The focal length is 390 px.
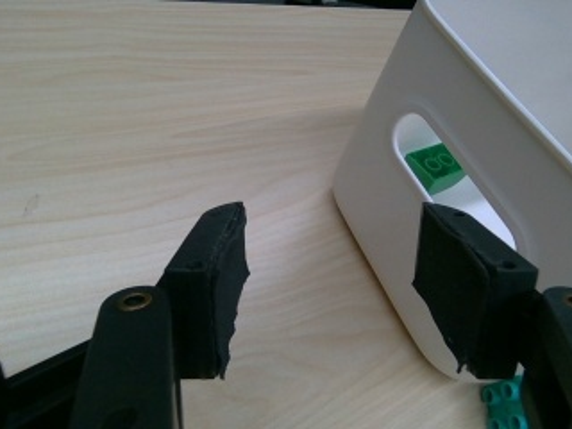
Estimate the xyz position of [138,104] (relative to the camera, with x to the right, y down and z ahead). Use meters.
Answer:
(-0.110, -0.082, 0.294)

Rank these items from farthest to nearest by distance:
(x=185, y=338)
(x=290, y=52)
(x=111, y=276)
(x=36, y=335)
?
(x=290, y=52)
(x=111, y=276)
(x=36, y=335)
(x=185, y=338)

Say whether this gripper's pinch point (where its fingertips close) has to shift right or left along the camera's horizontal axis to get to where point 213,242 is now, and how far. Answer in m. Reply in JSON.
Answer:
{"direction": "left", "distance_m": 0.029}

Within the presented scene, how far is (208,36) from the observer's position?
0.361 metres

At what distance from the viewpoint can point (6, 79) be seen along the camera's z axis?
0.277 meters

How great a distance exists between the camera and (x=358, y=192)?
0.239 m

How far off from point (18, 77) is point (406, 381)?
330 mm

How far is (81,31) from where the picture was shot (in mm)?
323

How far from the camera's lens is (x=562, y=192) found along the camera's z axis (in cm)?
12.7

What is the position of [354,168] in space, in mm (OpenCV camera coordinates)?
(42, -28, 237)

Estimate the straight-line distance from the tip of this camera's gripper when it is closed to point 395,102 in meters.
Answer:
0.110

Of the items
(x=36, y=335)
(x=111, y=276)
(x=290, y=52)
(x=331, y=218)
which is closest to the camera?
(x=36, y=335)

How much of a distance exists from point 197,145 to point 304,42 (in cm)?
18.8

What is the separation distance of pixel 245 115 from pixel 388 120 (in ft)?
0.483

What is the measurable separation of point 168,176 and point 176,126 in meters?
0.048

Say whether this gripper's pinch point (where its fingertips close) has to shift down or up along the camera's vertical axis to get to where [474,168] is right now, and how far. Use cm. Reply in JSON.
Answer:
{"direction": "up", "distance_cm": 2.6}

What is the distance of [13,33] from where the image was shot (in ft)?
0.994

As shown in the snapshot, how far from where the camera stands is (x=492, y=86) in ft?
0.460

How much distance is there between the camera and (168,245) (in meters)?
0.236

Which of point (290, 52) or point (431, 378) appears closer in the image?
point (431, 378)

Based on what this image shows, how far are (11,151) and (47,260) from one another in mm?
83

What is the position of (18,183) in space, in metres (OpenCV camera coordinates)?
(-0.159, -0.019, 0.236)

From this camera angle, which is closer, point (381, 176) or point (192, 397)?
point (192, 397)

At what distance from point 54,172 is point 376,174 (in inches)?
7.76

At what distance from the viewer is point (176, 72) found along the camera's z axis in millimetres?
324

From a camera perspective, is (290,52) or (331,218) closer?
(331,218)

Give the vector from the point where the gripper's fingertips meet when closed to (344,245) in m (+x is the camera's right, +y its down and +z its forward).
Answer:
(0.026, 0.014, 0.153)
